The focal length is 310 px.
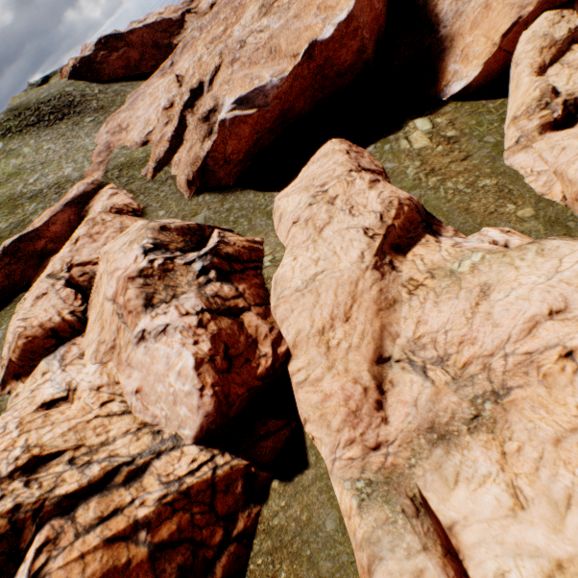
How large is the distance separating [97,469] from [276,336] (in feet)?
32.4

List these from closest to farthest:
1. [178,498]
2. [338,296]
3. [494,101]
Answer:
[178,498] < [338,296] < [494,101]

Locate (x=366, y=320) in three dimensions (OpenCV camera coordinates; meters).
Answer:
(4.14, 1.66, 16.48)

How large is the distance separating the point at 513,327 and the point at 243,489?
44.1 feet

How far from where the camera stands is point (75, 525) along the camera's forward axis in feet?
38.7

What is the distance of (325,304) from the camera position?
17215 millimetres

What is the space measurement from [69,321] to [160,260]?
9.35 meters

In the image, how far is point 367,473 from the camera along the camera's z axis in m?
13.6

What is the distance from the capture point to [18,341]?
20.4 m

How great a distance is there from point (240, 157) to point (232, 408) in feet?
77.0

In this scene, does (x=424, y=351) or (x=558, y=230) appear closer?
(x=424, y=351)

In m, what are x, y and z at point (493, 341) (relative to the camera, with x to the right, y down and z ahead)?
(8.48, 2.16, 12.77)

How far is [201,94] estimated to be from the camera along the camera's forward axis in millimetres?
35309

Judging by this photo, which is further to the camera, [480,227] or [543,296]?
[480,227]

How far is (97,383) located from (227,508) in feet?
34.2

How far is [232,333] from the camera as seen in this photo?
16896 mm

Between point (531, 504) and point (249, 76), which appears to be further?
point (249, 76)

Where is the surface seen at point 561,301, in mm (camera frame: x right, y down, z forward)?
(9948, 433, 11239)

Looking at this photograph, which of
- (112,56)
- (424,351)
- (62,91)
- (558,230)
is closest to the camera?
(424,351)

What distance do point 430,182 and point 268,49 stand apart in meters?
23.9

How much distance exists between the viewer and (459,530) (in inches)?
456

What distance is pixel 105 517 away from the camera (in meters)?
12.2

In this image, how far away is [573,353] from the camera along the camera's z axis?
10.9 meters
